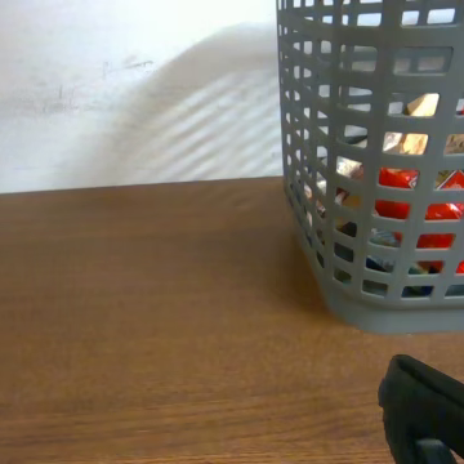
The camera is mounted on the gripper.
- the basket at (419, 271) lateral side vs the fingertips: right
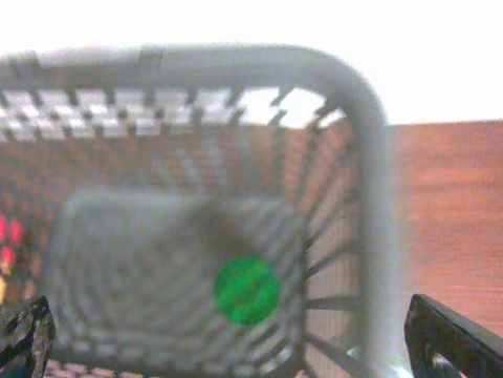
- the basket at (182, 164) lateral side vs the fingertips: left
